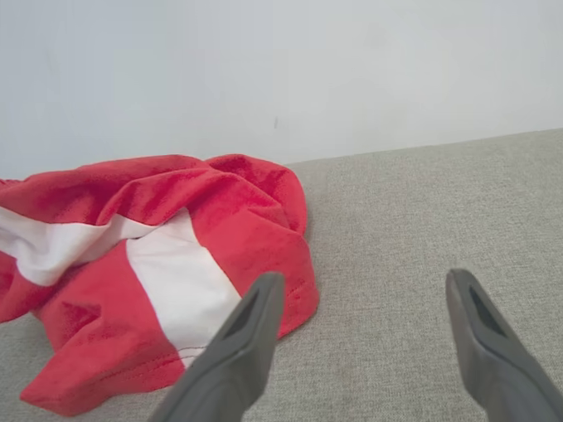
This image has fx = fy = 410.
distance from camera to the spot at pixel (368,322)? 8.4 inches
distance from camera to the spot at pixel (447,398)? 6.4 inches
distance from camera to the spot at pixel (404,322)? 8.1 inches
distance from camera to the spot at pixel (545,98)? 20.1 inches
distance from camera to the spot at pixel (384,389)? 7.0 inches
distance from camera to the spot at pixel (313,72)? 22.2 inches
